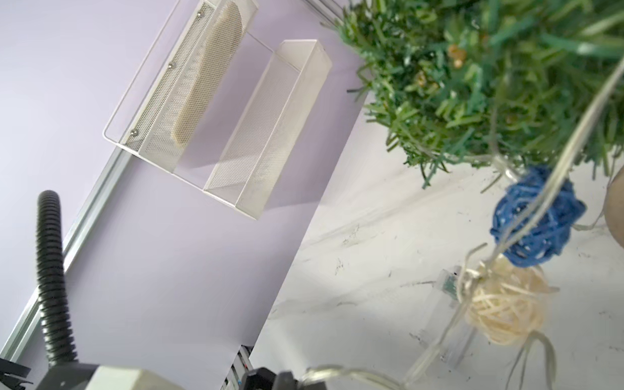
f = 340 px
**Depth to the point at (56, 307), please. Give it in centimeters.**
13.9

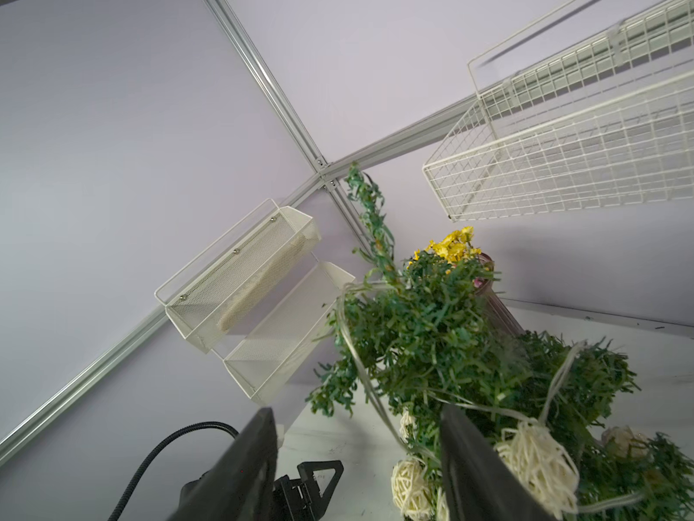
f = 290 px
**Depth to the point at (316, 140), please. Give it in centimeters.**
75.0

